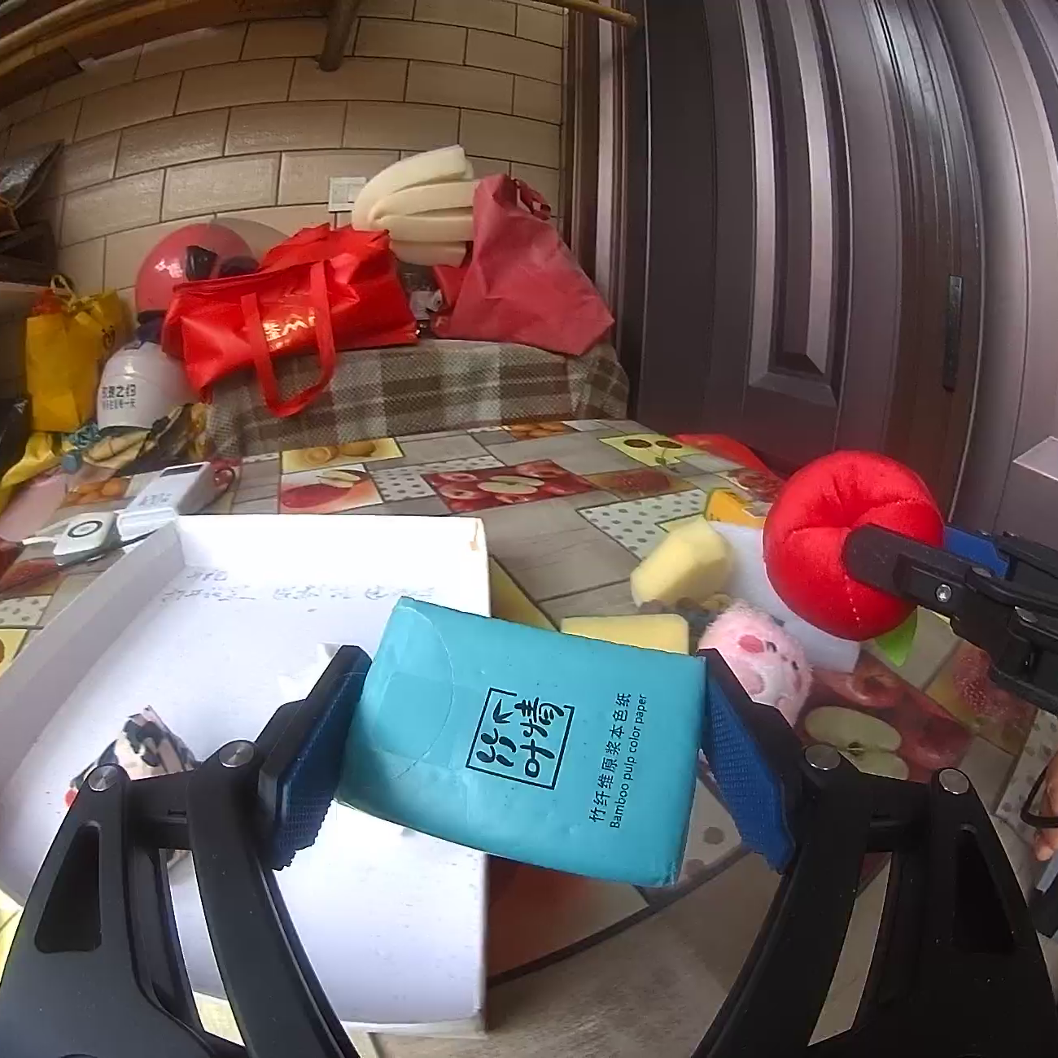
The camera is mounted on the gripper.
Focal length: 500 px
Assuming the yellow sponge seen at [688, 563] and the teal tissue pack were identical in real size, which would cover more pixels, the yellow sponge or the teal tissue pack? the teal tissue pack
Listing the teal tissue pack and the yellow sponge by position from left to right, someone accidentally reversed the order. Which ended up first, the yellow sponge or the teal tissue pack? the yellow sponge
If you pan a magnifier upward starting at the photo's bottom edge, which of the yellow sponge or the teal tissue pack does it pass over first? the teal tissue pack
If a line-scan sensor read this frame column by column starting from the right edge, which would it capture first, the teal tissue pack or the yellow sponge? the yellow sponge
Someone says the teal tissue pack is farther from the camera than the yellow sponge. Are they right? no
